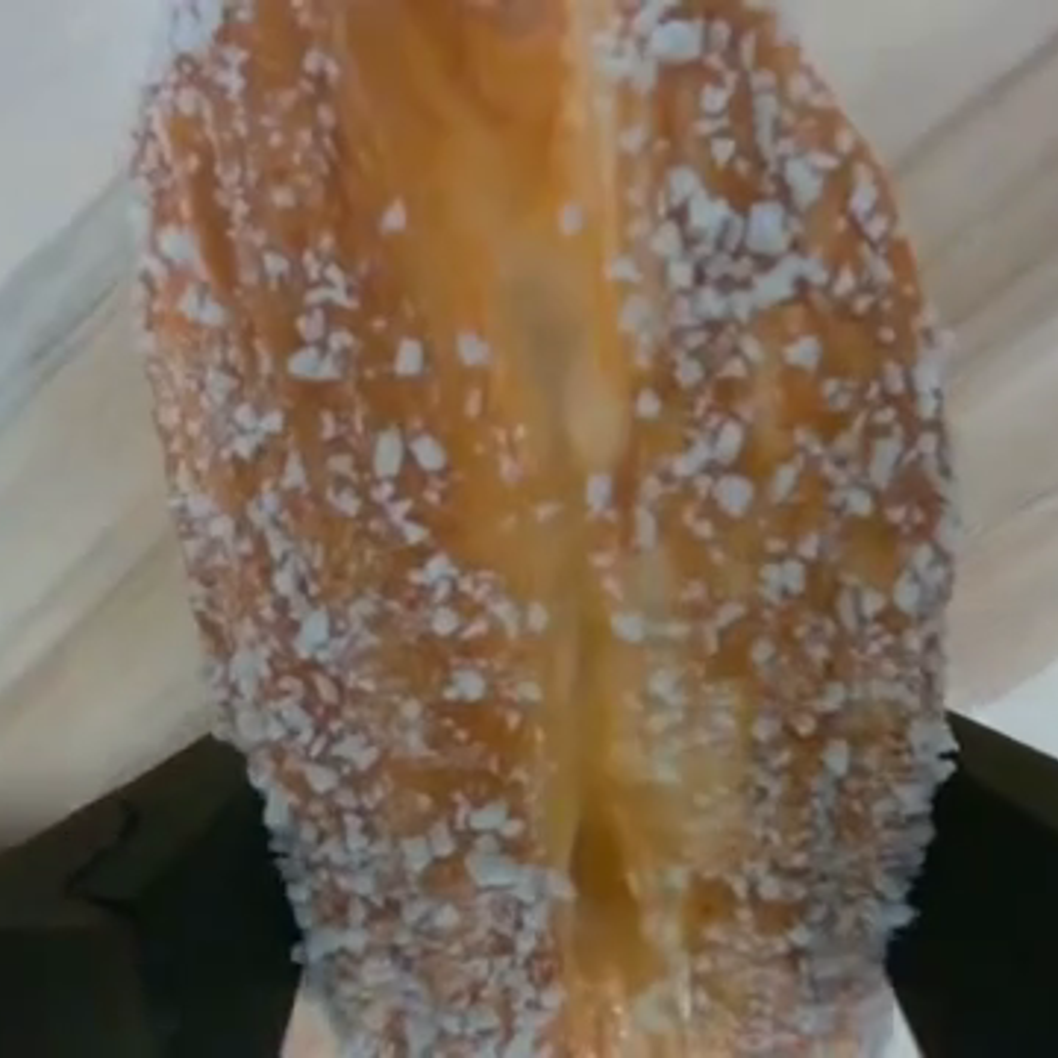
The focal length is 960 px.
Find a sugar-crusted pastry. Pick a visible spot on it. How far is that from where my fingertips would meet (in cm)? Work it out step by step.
Where the fingertips would meet: pixel (588, 704), depth ≈ 11.0 cm
Sugar-crusted pastry: pixel (553, 504), depth ≈ 6.8 cm
Forward = object depth - fingertip depth = 6.8 - 11.0 = -4.2 cm
Right of the fingertips ≈ -0.6 cm
Down from the fingertips ≈ -2.2 cm
Straight-line distance = √(forward² + right² + down²) = √((-4.2)² + (-0.6)² + (-2.2)²) = 4.8 cm
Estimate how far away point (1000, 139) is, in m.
0.115
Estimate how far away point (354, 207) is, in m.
0.065
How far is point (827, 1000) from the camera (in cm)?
7.9
